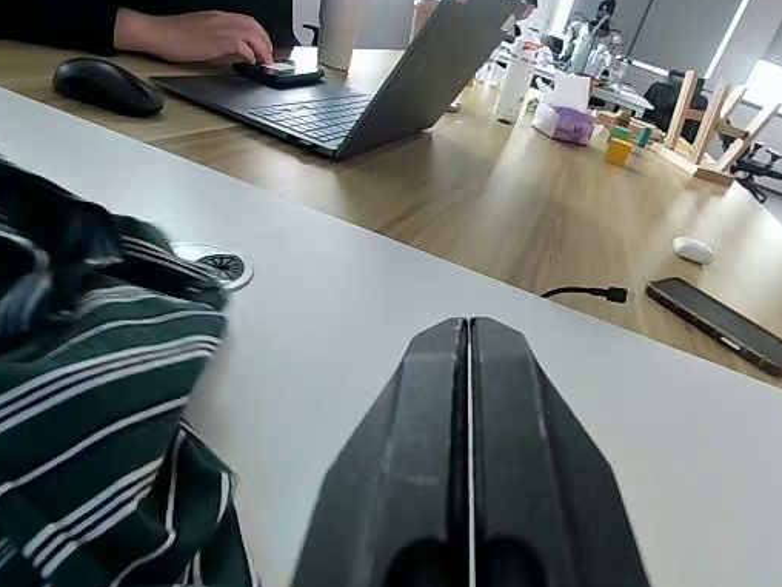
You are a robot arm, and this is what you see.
point-to-point distance the phone at pixel x=756, y=345–the striped cloth at pixel x=97, y=512 (centimetres):
50
the black mouse at pixel x=100, y=83 aperture needed (centimetres):
4
depth to the black mouse at pixel x=100, y=83 (centimetres):
44
farther target (the phone at pixel x=756, y=345, the striped cloth at pixel x=97, y=512):
phone
